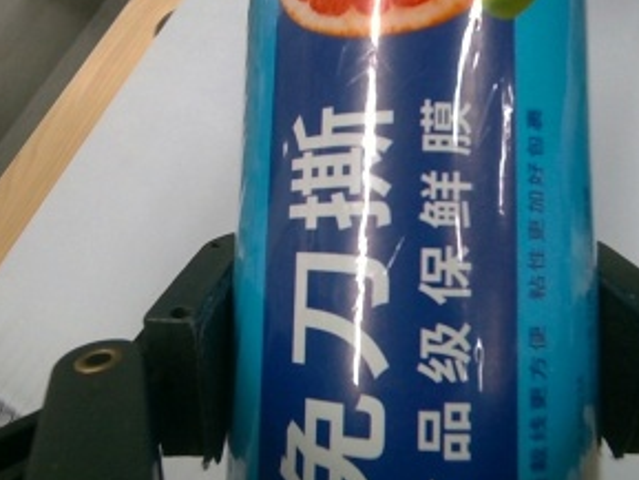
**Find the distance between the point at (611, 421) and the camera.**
7.6 cm.

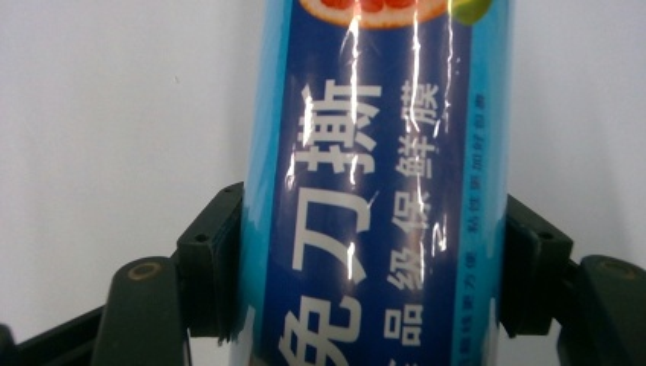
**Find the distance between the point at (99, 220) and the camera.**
12.0 cm.

